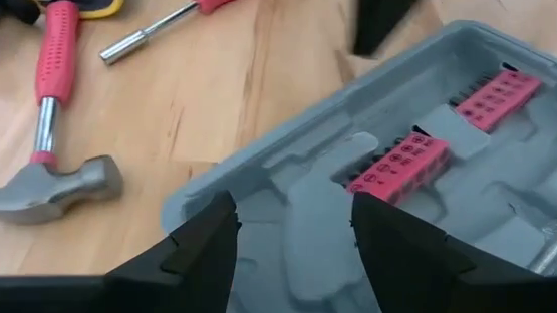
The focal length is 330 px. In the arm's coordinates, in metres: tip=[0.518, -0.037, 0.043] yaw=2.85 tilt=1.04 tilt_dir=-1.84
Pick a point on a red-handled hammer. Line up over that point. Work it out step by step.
Red-handled hammer: pixel (40, 148)
Where the gripper would land: (296, 247)
Gap right in the picture ≈ -0.137 m
Gap up in the picture ≈ 0.059 m
Picture right, in the arm's axes = (cos(yaw), sin(yaw)) = (cos(2.85), sin(2.85)) = (-0.958, 0.287)
Picture up, in the arm's axes = (-sin(yaw), cos(yaw)) = (-0.287, -0.958)
Move = gap right × picture right + gap up × picture up = -0.137 × (-0.958, 0.287) + 0.059 × (-0.287, -0.958) = (0.114, -0.096) m
New position = tip + move = (0.518, -0.037) + (0.114, -0.096) = (0.632, -0.133) m
Distance to move = √(0.114² + (-0.096)²) = 0.149 m
Lined up before the move (within 0.02 m)? 0.149 ≥ 0.02, so no
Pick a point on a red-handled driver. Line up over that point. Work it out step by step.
Red-handled driver: pixel (186, 7)
Where the gripper would land: (296, 247)
Gap right in the picture ≈ -0.076 m
Gap up in the picture ≈ 0.191 m
Picture right, in the arm's axes = (cos(yaw), sin(yaw)) = (cos(2.85), sin(2.85)) = (-0.958, 0.287)
Picture up, in the arm's axes = (-sin(yaw), cos(yaw)) = (-0.287, -0.958)
Move = gap right × picture right + gap up × picture up = -0.076 × (-0.958, 0.287) + 0.191 × (-0.287, -0.958) = (0.018, -0.205) m
New position = tip + move = (0.518, -0.037) + (0.018, -0.205) = (0.536, -0.242) m
Distance to move = √(0.018² + (-0.205)²) = 0.206 m
Lined up before the move (within 0.02 m)? 0.206 ≥ 0.02, so no
